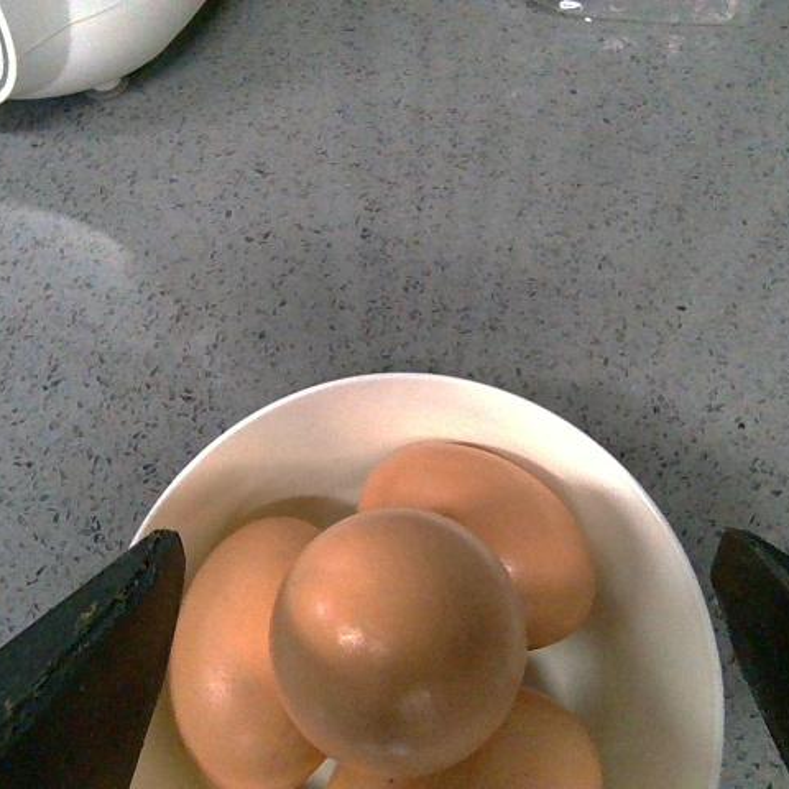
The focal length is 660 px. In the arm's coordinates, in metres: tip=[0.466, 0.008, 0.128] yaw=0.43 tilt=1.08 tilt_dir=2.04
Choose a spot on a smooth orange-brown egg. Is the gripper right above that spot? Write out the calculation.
Smooth orange-brown egg: pixel (466, 484)
Spot straight below the gripper: (432, 549)
Offset right in the picture ≈ 0.008 m
Offset up in the picture ≈ 0.023 m
Picture right, in the arm's axes = (cos(yaw), sin(yaw)) = (cos(0.43), sin(0.43)) = (0.909, 0.417)
Picture up, in the arm's axes = (-sin(yaw), cos(yaw)) = (-0.417, 0.909)
Move = offset right · picture right + offset up · picture up = 0.008 · (0.909, 0.417) + 0.023 · (-0.417, 0.909) = (-0.002, 0.024) m
Goal = tip + move = (0.466, 0.008) + (-0.002, 0.024) = (0.464, 0.032) m
Length of the move = √((-0.002)² + 0.024²) = 0.024 m
Lined up (within 0.02 m)? 0.024 ≥ 0.02, so no
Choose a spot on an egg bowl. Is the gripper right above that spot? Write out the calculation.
Egg bowl: pixel (669, 697)
Spot straight below the gripper: (432, 549)
Offset right in the picture ≈ 0.044 m
Offset up in the picture ≈ -0.017 m
Picture right, in the arm's axes = (cos(yaw), sin(yaw)) = (cos(0.43), sin(0.43)) = (0.909, 0.417)
Picture up, in the arm's axes = (-sin(yaw), cos(yaw)) = (-0.417, 0.909)
Move = offset right · picture right + offset up · picture up = 0.044 · (0.909, 0.417) + (-0.017) · (-0.417, 0.909) = (0.047, 0.003) m
Goal = tip + move = (0.466, 0.008) + (0.047, 0.003) = (0.513, 0.011) m
Length of the move = √(0.047² + 0.003²) = 0.047 m
Lined up (within 0.02 m)? 0.047 ≥ 0.02, so no
